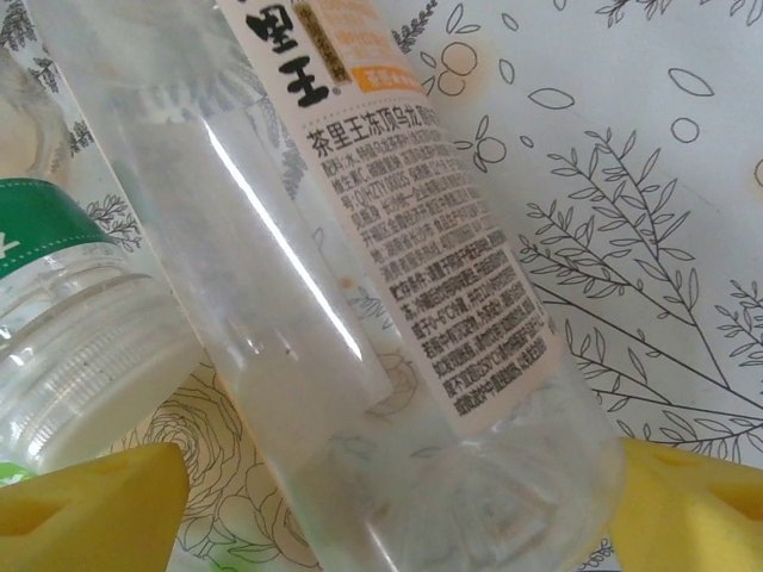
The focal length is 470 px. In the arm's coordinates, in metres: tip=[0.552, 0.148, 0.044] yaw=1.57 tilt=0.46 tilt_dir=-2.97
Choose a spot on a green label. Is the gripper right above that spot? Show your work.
Green label: pixel (43, 223)
Where the gripper would land: (396, 433)
Error right in the picture ≈ -0.066 m
Error up in the picture ≈ 0.048 m
Picture right, in the arm's axes = (cos(yaw), sin(yaw)) = (cos(1.57), sin(1.57)) = (0.001, 1.000)
Picture up, in the arm's axes = (-sin(yaw), cos(yaw)) = (-1.000, 0.001)
Move = error right × picture right + error up × picture up = -0.066 × (0.001, 1.000) + 0.048 × (-1.000, 0.001) = (-0.048, -0.066) m
Target = tip + move = (0.552, 0.148) + (-0.048, -0.066) = (0.504, 0.082) m
Distance to move = √((-0.048)² + (-0.066)²) = 0.082 m
Lined up (within 0.02 m)? 0.082 ≥ 0.02, so no
